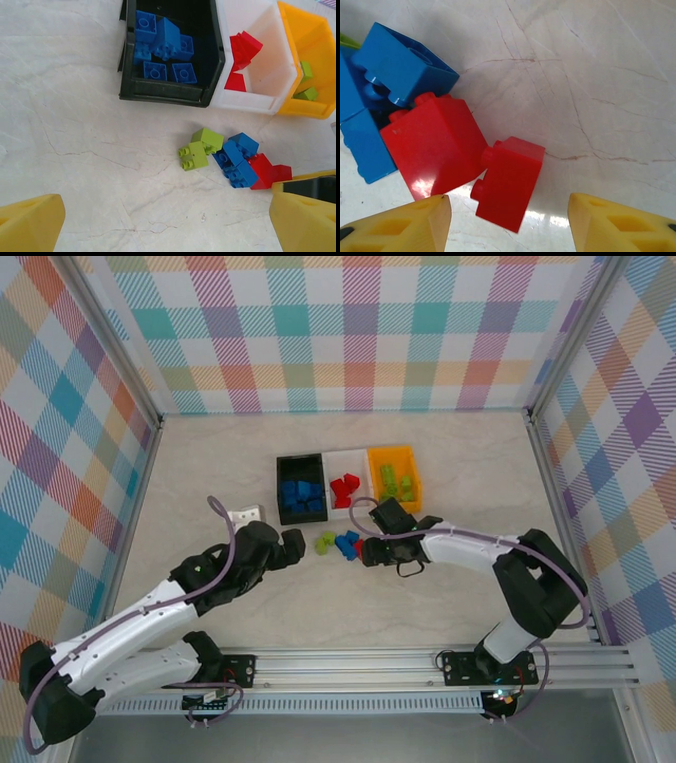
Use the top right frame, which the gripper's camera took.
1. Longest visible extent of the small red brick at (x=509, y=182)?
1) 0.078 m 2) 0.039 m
2
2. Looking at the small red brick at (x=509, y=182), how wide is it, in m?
0.020 m
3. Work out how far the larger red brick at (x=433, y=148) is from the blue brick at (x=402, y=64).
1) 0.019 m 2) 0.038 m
2
